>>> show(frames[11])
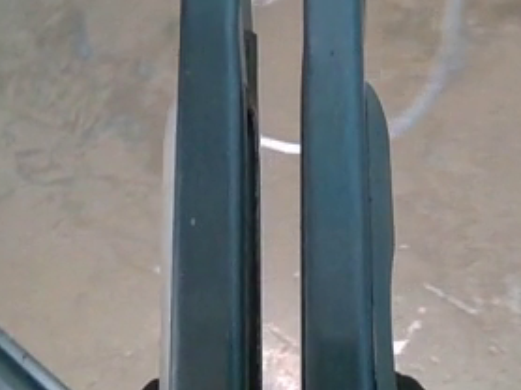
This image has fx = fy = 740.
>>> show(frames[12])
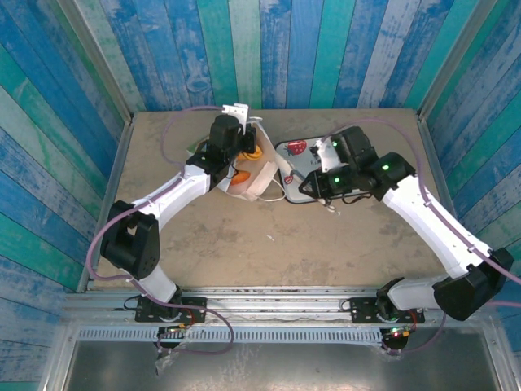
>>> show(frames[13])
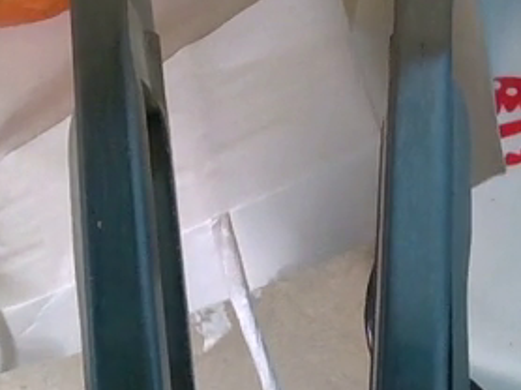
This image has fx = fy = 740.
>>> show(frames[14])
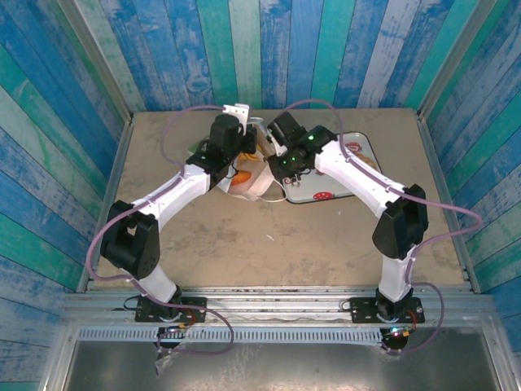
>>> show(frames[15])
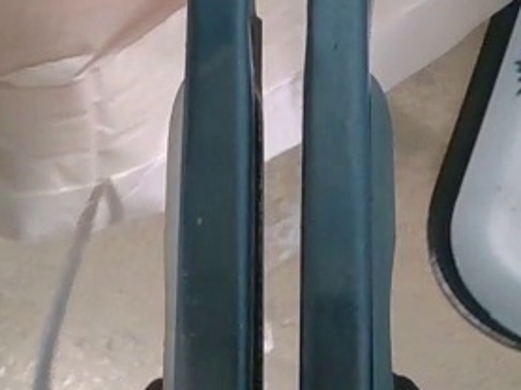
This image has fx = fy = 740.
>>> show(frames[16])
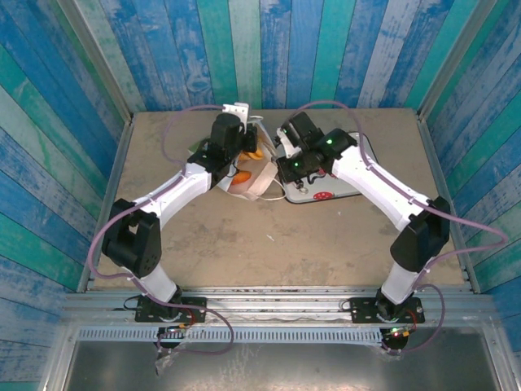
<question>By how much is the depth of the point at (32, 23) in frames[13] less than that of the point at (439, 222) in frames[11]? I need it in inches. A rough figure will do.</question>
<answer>5</answer>
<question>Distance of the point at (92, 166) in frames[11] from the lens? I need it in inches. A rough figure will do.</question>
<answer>17</answer>
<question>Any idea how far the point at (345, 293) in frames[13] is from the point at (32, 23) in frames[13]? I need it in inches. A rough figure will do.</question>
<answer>5</answer>
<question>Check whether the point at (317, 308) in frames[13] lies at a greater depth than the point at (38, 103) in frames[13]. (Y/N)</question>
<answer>Y</answer>
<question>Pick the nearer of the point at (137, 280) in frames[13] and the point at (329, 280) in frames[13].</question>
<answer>point at (137, 280) in frames[13]</answer>
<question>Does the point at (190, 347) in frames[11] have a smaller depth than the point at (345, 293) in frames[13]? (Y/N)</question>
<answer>Y</answer>
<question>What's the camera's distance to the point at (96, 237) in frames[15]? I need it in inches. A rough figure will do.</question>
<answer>12</answer>
